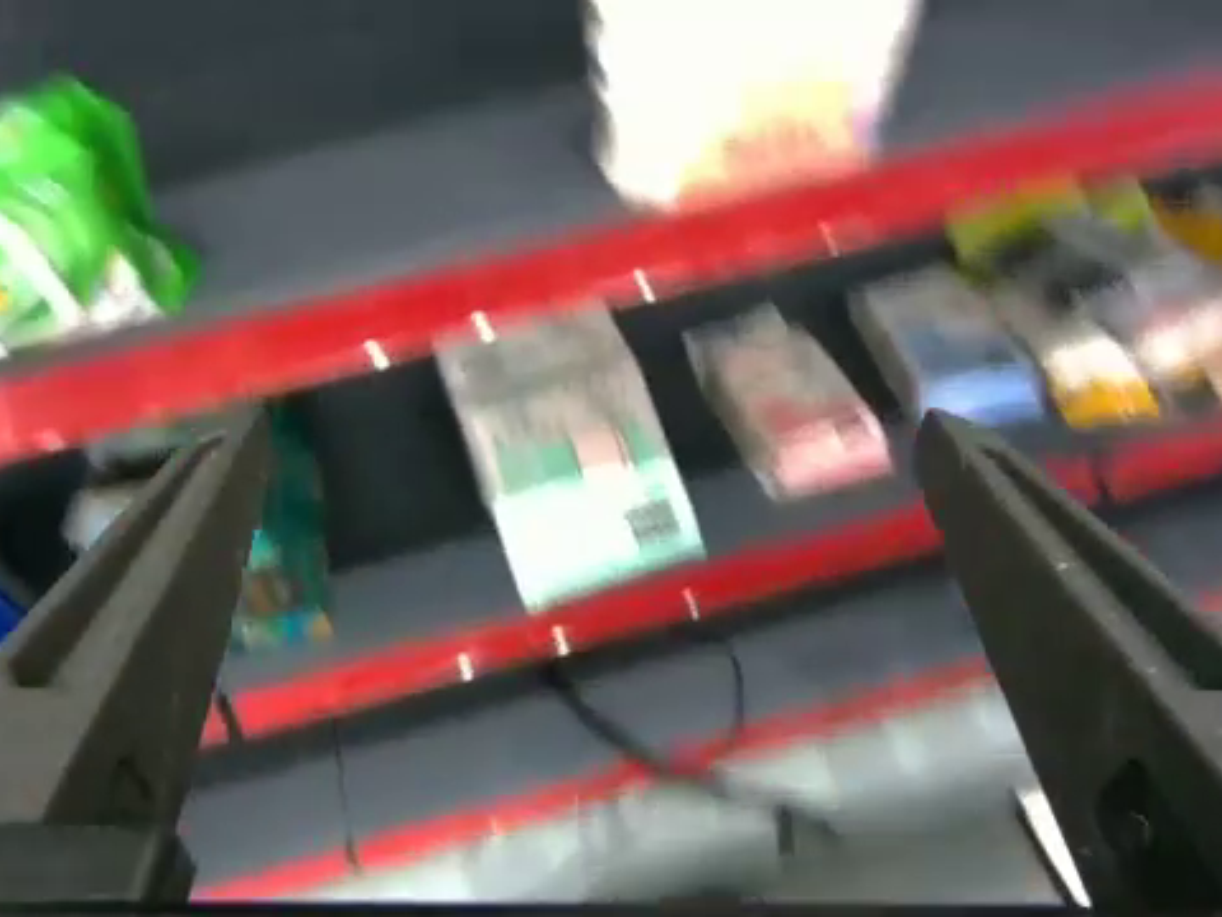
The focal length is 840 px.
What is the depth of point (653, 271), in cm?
46.2
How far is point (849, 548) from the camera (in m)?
0.802
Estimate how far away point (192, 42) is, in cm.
59.5
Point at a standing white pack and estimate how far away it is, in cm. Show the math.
Location: (747, 92)
Edges: (596, 105), (887, 105)
Size in the image = 887 - 596 = 291 px
Physical size ≈ 14.5 cm
Depth = focal length * physical size / size in the image = 840 * 14.5 / 291 = 41.9 cm
